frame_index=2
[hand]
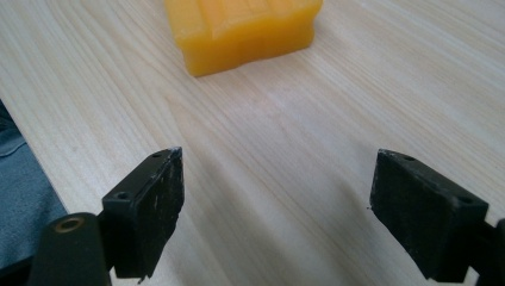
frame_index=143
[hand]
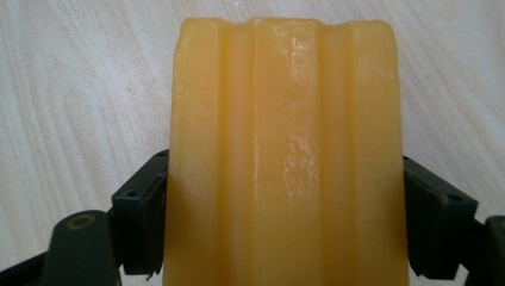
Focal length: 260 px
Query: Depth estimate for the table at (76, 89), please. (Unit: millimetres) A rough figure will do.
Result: 111
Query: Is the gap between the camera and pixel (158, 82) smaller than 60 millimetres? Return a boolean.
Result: False
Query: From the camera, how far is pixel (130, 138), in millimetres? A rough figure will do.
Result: 109
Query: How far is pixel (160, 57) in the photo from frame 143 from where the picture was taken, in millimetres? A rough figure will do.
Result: 112
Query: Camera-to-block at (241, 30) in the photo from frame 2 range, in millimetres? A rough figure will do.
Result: 119
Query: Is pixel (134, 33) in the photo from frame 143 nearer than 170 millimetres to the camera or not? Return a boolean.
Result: True
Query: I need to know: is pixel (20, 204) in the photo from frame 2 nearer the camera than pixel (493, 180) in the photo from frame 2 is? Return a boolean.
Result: False
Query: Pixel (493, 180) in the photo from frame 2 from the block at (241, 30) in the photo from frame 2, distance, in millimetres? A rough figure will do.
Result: 129
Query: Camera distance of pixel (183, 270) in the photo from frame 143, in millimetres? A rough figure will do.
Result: 69
